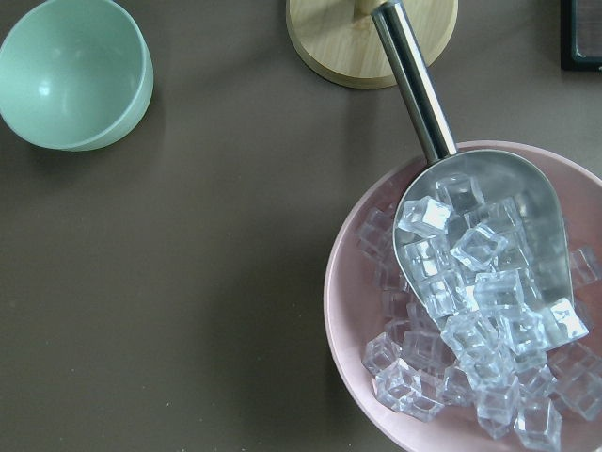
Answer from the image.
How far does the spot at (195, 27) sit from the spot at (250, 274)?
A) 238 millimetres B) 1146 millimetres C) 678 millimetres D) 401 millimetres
A) 238 millimetres

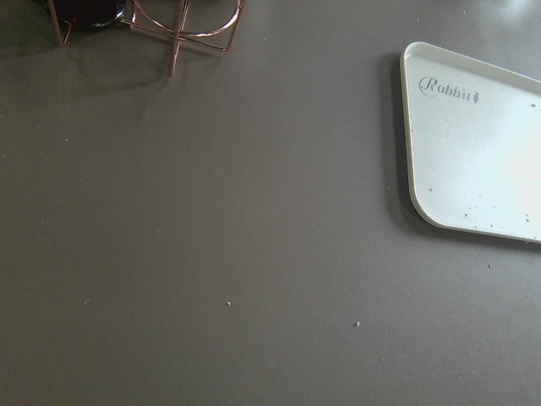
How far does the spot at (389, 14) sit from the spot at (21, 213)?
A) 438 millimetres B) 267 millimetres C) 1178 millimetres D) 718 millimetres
A) 438 millimetres

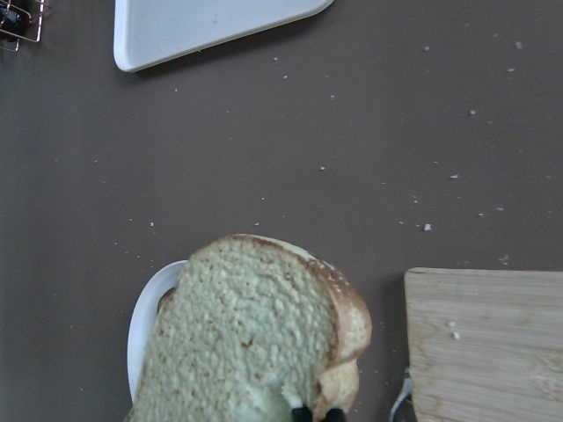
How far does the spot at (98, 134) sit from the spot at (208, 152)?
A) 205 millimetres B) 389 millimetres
A) 205 millimetres

